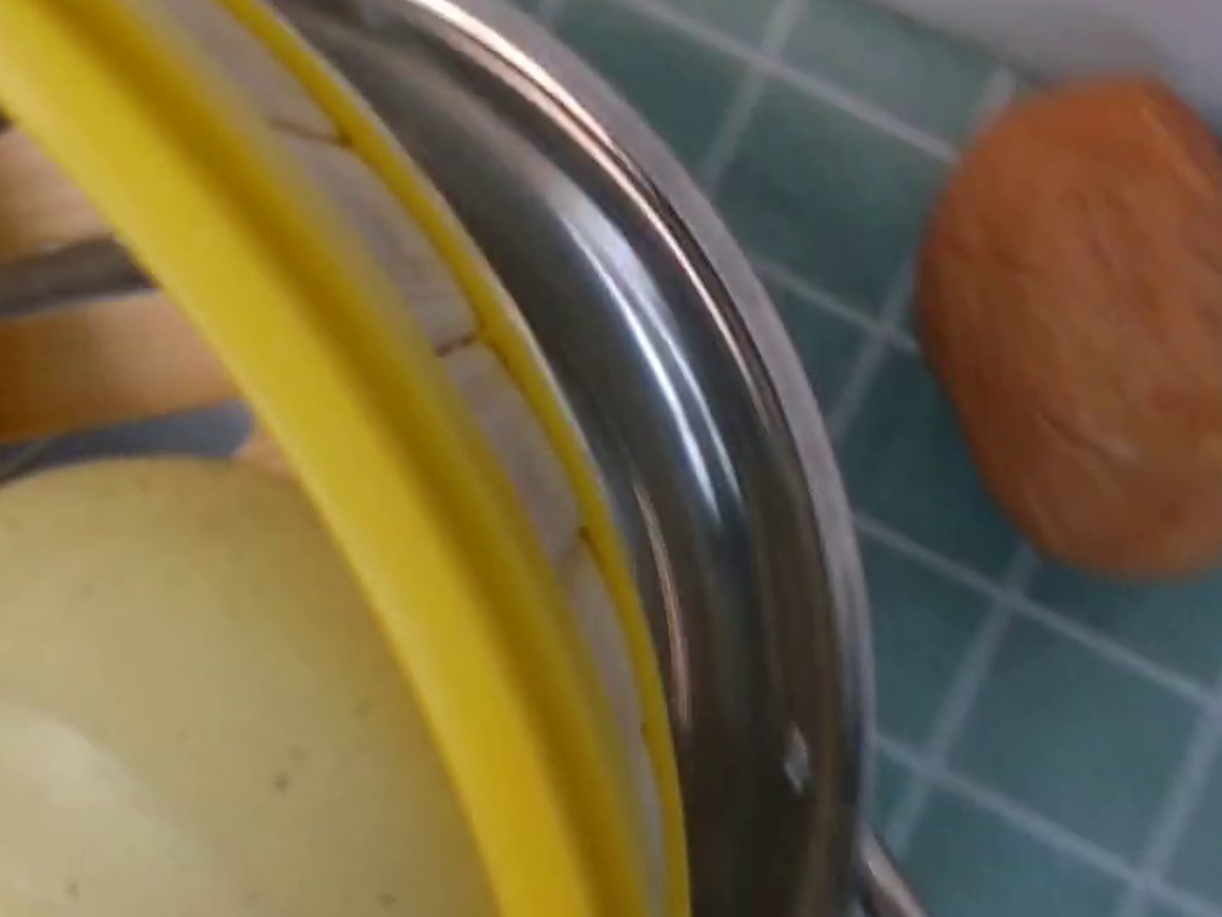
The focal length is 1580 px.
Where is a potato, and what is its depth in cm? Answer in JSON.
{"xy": [1098, 294], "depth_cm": 27.9}
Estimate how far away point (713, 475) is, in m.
0.26
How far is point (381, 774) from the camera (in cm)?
8.8
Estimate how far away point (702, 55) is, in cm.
33.7
